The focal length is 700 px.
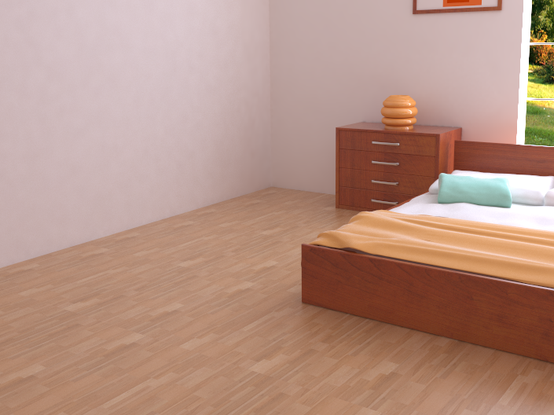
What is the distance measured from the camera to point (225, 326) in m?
3.16

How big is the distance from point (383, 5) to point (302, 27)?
2.45 ft

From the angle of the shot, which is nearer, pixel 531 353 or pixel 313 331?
pixel 531 353

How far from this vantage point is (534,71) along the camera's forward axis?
6.62m

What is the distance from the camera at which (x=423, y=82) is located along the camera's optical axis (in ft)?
17.0

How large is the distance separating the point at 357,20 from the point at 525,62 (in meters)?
1.29

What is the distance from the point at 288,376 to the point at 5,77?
2.40 metres

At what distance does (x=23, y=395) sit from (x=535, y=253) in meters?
2.17

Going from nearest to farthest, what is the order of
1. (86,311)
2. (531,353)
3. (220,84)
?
(531,353) → (86,311) → (220,84)

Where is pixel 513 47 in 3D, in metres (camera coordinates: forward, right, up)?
(4.77, 1.61, 1.09)

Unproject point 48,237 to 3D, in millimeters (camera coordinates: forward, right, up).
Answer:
(4253, -1408, -186)

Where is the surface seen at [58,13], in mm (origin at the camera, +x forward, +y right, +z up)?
(4097, -1313, 1164)

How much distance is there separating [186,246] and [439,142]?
6.08 ft

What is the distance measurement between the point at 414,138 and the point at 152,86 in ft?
6.13

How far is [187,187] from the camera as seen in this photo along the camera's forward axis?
5255 millimetres

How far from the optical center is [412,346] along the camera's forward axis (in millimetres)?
2949

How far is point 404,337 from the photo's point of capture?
3033mm

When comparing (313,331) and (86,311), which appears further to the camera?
(86,311)

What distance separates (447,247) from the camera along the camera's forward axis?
317 cm

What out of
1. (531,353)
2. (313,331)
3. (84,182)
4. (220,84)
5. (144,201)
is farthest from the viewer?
(220,84)

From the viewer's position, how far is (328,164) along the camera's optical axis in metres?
5.80

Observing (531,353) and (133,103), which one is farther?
(133,103)

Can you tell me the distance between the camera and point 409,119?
16.5ft
